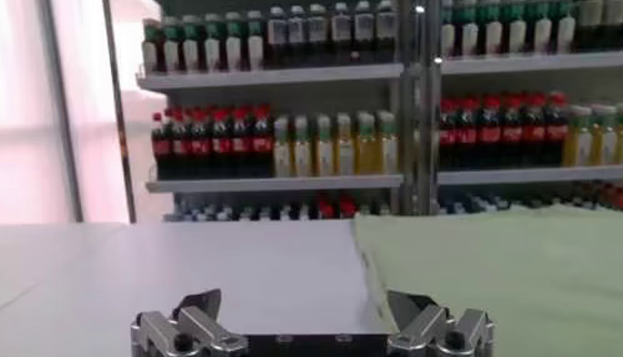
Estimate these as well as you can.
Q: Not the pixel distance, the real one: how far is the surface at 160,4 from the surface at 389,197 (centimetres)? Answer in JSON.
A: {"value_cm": 114.3}
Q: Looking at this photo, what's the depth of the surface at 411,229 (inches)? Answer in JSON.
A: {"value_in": 25.2}
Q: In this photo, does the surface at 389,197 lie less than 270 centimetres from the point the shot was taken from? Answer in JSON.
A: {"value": true}
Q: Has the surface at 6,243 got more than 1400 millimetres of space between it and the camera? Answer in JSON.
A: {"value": false}
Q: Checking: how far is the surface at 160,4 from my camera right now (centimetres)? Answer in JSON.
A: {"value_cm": 156.0}
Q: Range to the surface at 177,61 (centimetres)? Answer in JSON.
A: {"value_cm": 135.8}
